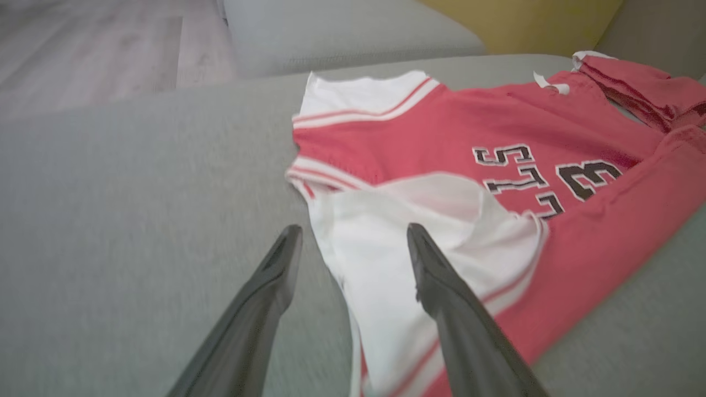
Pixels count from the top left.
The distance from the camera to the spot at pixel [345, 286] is 5.9 inches.
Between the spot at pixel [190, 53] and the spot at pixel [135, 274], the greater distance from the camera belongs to the spot at pixel [190, 53].
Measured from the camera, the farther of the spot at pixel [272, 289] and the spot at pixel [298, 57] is the spot at pixel [298, 57].
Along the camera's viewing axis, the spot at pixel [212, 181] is 7.7 inches out.
